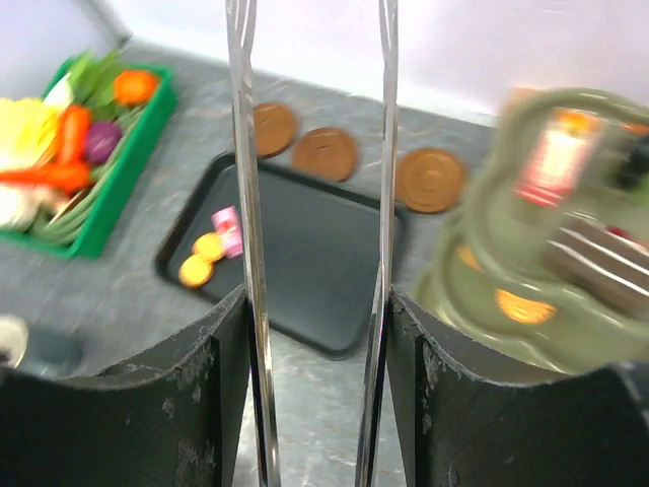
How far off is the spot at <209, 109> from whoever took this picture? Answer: 734 mm.
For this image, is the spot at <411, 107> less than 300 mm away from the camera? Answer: No.
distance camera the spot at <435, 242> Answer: 565 mm.
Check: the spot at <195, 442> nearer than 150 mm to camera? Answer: Yes.
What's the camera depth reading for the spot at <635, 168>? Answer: 234 mm.
